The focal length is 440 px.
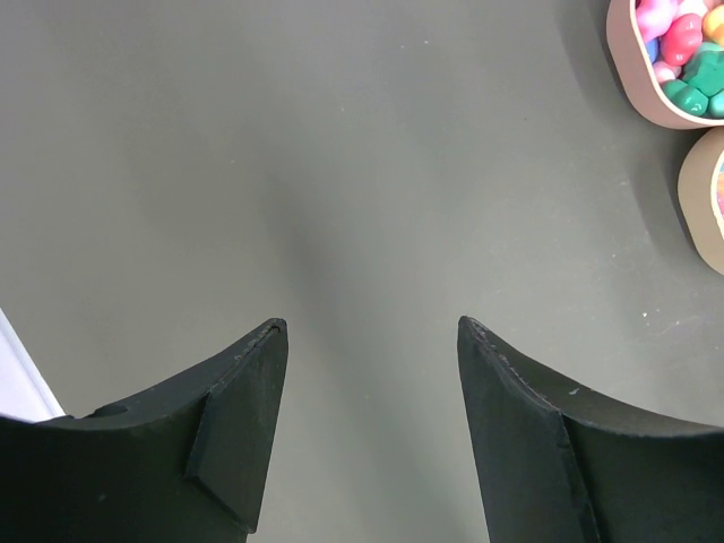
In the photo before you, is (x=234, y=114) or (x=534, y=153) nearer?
(x=534, y=153)

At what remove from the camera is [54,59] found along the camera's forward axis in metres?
0.31

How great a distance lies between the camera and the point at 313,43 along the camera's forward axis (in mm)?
281

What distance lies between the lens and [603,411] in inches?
2.88

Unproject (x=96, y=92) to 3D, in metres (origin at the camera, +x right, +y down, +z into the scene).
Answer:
(-0.191, -0.127, 0.308)

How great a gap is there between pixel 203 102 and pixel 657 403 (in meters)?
0.37

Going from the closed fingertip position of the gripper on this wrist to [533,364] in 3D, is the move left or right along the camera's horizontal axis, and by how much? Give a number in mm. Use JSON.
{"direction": "right", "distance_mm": 37}

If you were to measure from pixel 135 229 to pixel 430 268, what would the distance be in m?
0.22

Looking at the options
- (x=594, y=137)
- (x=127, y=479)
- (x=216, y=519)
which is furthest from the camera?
(x=594, y=137)

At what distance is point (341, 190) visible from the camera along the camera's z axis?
299 mm

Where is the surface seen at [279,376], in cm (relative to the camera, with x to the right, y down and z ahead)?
(-2.7, 3.3, 13.8)

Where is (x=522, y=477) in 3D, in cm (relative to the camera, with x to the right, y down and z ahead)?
(3.0, 3.9, 8.4)

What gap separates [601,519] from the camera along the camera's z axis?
60mm

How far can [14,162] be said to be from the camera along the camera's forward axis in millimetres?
329

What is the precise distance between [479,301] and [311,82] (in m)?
0.18

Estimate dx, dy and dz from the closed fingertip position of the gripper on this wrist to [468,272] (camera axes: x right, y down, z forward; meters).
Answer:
(0.067, -0.019, 0.149)

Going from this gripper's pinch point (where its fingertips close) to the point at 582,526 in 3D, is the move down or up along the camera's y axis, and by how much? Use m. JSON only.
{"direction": "down", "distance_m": 0.019}

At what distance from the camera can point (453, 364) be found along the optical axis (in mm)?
314

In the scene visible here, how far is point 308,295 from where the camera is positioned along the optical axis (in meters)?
0.32

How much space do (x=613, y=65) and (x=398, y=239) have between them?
166 mm

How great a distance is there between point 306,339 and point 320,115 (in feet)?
0.52

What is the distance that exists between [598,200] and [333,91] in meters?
0.18

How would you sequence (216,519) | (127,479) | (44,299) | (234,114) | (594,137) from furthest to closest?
(44,299) > (234,114) > (594,137) > (216,519) > (127,479)

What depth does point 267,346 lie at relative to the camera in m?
0.12

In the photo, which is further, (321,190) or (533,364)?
(321,190)

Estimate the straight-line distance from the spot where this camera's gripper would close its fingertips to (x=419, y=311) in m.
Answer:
0.16

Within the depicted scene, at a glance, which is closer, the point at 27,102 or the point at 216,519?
the point at 216,519
